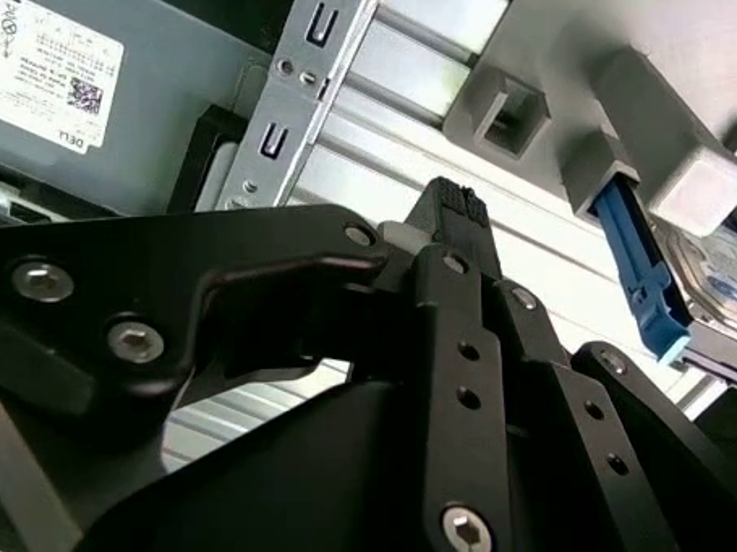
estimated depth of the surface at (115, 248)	8.6 cm
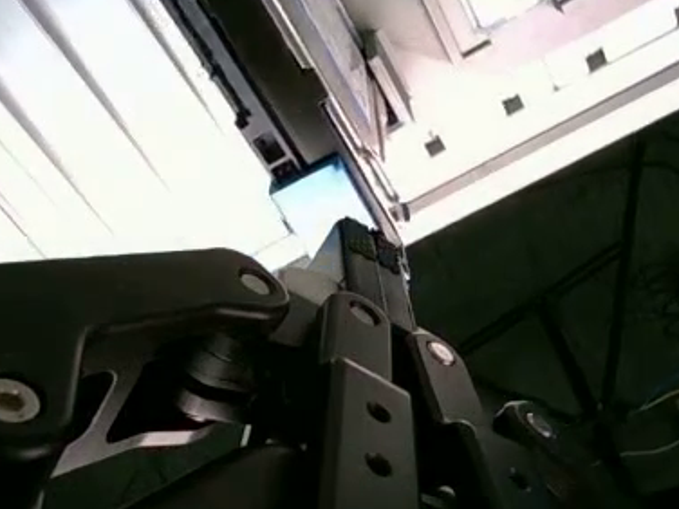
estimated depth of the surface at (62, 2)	31.3 cm
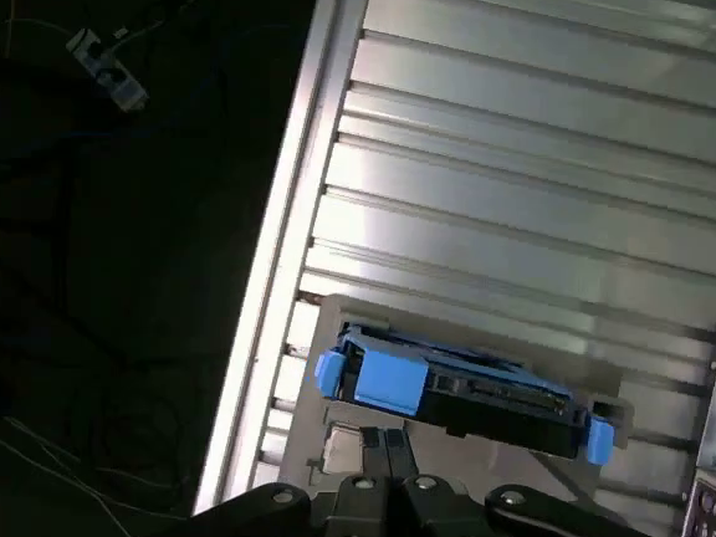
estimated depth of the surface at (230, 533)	9.2 cm
